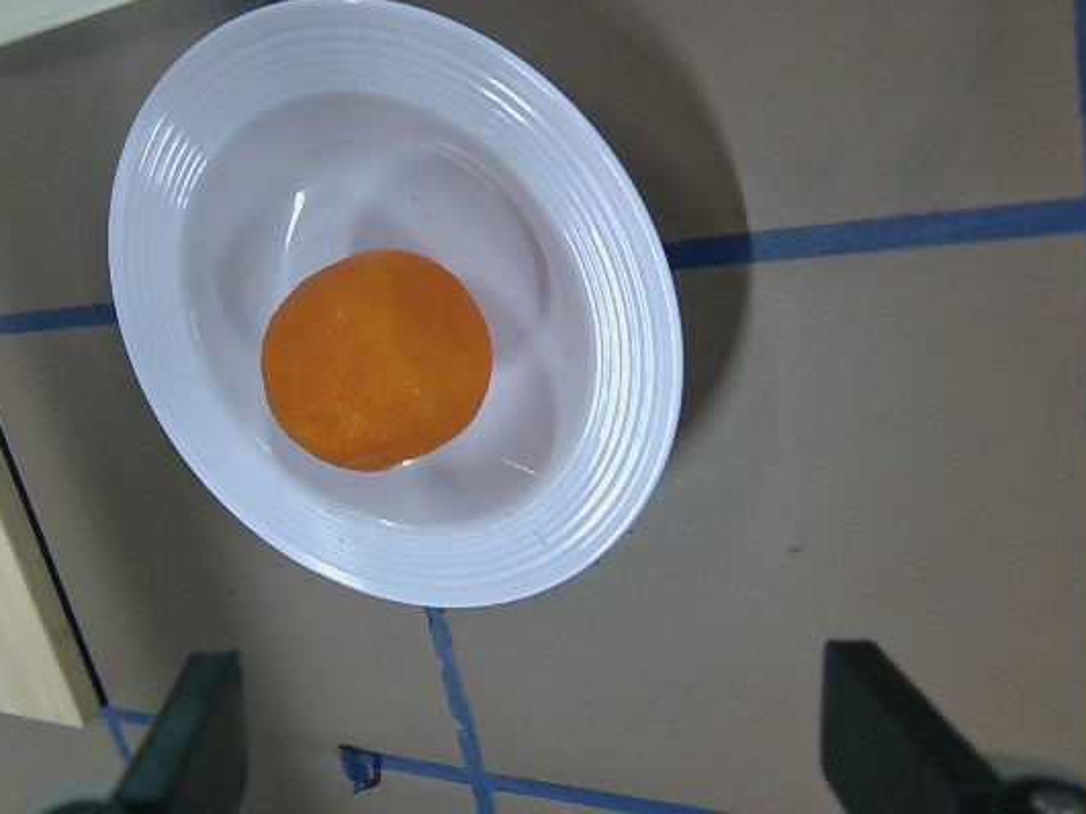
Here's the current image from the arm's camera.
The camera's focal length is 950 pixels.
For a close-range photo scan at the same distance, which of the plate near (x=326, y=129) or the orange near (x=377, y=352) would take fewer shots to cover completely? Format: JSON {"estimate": "the orange"}
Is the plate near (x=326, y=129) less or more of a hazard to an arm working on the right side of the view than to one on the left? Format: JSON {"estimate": "less"}
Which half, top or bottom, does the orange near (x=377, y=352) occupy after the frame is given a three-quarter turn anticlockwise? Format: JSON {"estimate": "top"}
